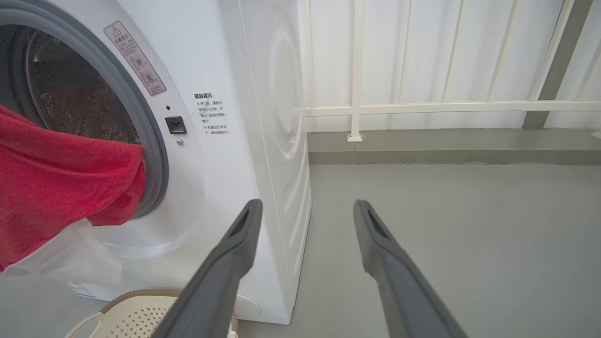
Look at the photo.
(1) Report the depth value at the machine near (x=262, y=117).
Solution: I'd estimate 29.7cm.
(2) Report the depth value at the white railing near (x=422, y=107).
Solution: I'd estimate 97.6cm.
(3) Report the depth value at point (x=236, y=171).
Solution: I'd estimate 27.9cm.
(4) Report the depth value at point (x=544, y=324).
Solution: I'd estimate 41.9cm.
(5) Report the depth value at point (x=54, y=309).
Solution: I'd estimate 55.3cm.
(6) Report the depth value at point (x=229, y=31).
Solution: I'd estimate 21.4cm.
